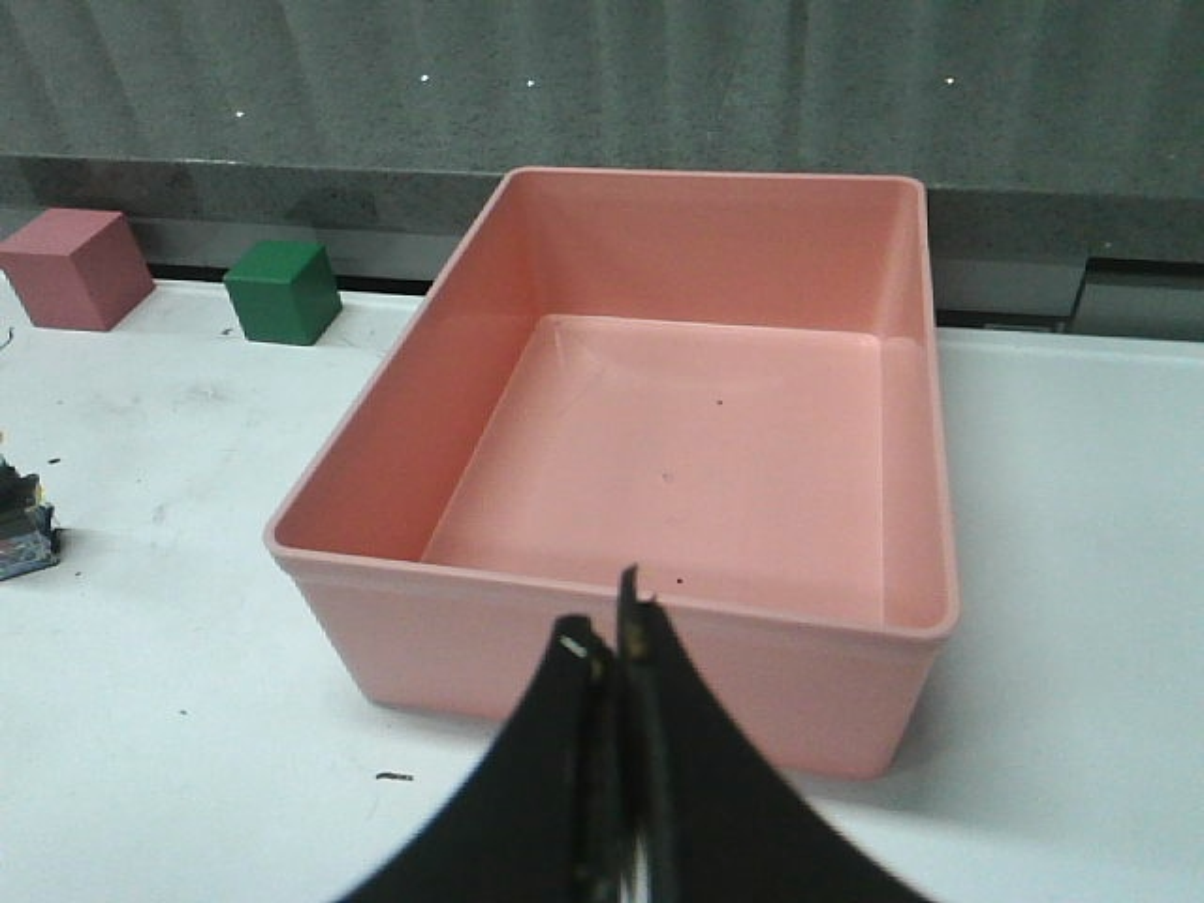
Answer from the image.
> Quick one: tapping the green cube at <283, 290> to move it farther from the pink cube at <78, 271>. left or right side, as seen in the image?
left
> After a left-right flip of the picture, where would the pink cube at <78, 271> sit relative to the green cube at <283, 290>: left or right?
right
